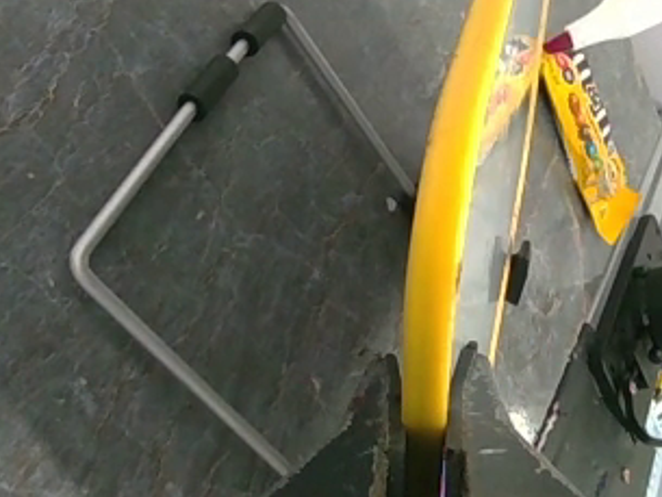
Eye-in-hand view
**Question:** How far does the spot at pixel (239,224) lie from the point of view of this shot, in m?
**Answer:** 0.295 metres.

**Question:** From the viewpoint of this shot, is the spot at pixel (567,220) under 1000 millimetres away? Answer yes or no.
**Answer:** Yes.

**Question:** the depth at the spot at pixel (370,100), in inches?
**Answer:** 14.9 inches.

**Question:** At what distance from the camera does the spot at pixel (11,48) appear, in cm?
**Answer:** 24.2 centimetres.

